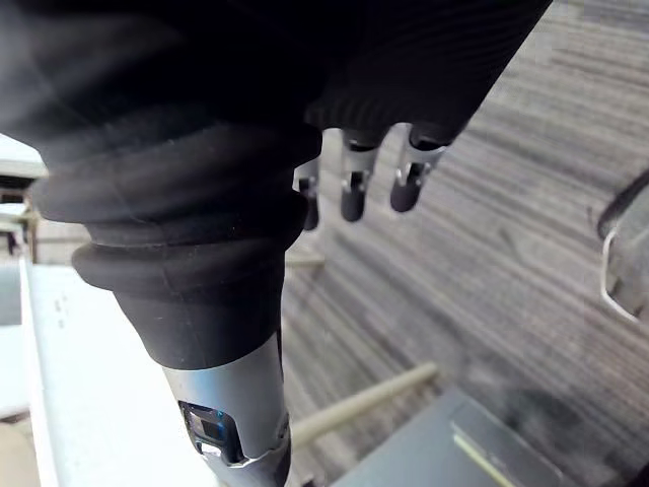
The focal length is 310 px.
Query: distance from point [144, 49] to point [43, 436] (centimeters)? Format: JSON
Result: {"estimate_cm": 39.1}
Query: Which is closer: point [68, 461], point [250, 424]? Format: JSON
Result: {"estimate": "point [250, 424]"}
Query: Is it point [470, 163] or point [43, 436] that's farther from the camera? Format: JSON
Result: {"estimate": "point [470, 163]"}
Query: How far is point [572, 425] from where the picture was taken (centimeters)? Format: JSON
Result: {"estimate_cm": 44.5}
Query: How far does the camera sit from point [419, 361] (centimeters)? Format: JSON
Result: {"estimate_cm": 61.2}
